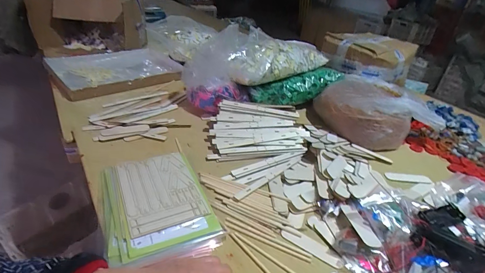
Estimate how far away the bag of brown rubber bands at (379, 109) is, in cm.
78.1
